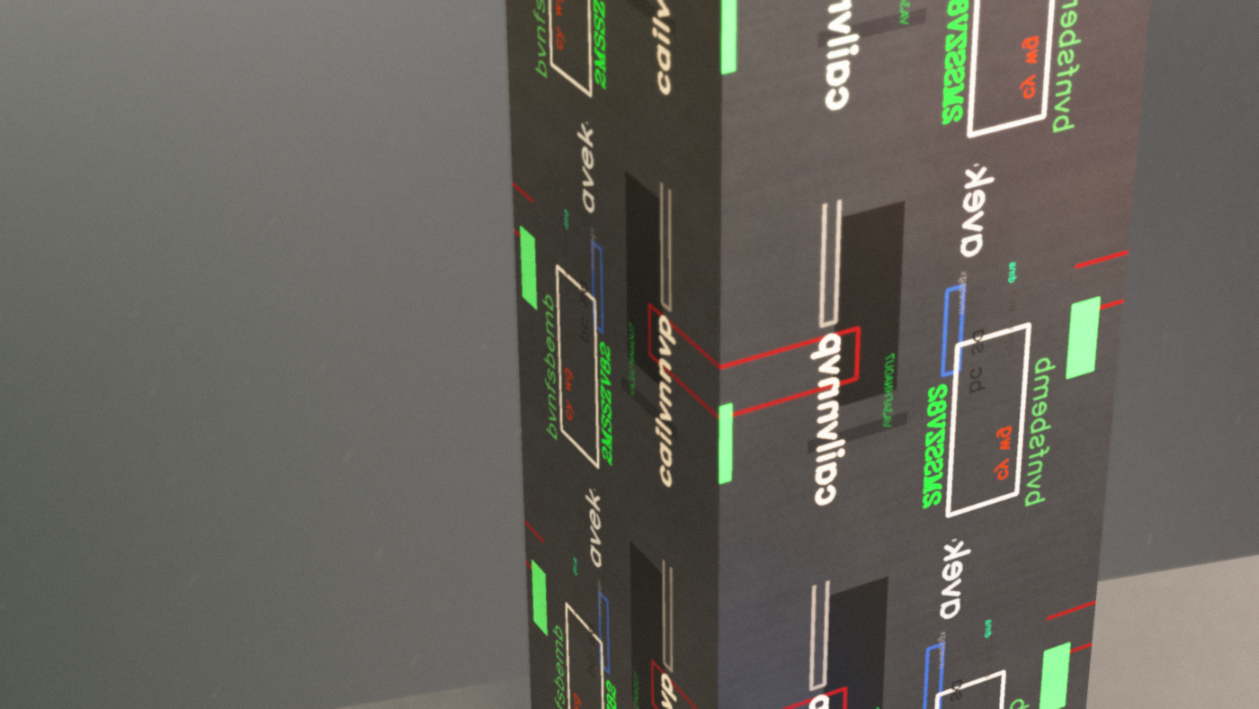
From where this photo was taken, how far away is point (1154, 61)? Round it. Point (1154, 61) sits about 3.0 m away.
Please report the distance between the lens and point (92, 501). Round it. Somewhere near 2.3 m.
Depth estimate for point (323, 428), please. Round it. Somewhere near 2.4 m.
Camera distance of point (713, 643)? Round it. Looks like 0.4 m.
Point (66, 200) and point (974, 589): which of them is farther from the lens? The more distant is point (66, 200).
